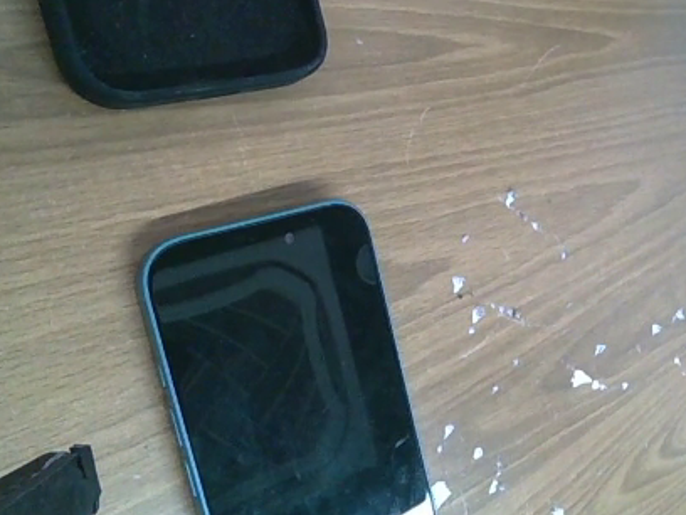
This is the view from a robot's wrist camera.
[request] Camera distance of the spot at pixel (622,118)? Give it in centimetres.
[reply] 31.0
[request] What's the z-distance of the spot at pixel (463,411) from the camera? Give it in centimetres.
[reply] 23.9
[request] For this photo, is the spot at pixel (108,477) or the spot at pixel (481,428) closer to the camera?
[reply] spot at pixel (108,477)
